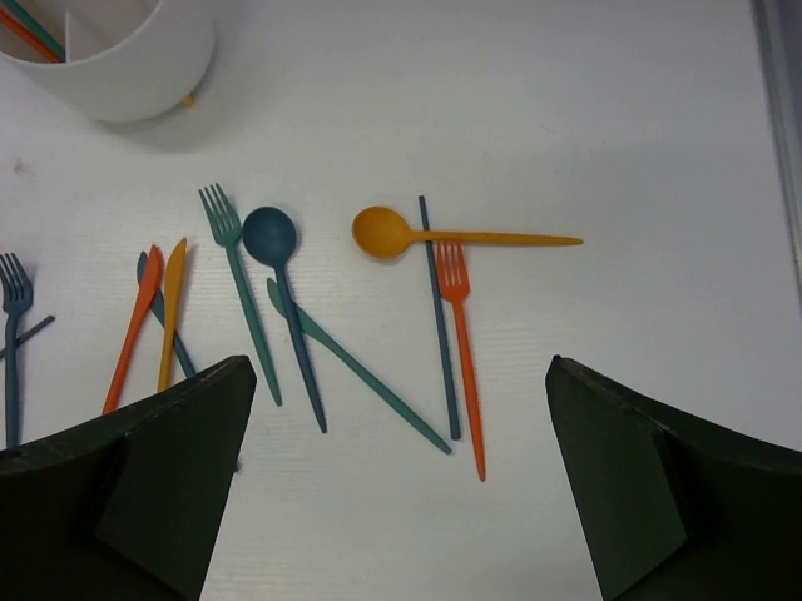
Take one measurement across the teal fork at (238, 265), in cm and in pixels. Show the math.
Real span ≈ 17.4 cm
Edges: (211, 184), (280, 389)
Span in the image = √((280 - 211)² + (389 - 184)²) = 216 px
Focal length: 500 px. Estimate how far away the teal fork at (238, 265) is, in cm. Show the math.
Depth = focal length × real span / span in the image = 500 × 17.4 / 216 = 40.3 cm
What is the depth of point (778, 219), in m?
0.373
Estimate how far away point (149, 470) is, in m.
0.090
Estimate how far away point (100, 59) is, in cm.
31.7
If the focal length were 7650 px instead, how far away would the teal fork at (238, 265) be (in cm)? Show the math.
Depth = focal length × real span / span in the image = 7650 × 17.4 / 216 = 616.2 cm
